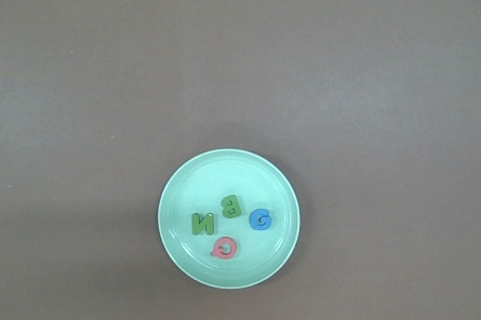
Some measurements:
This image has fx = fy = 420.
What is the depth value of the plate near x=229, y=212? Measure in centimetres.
Estimated at 60.0cm.

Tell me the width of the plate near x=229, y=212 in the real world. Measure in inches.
7.7in, roughly.

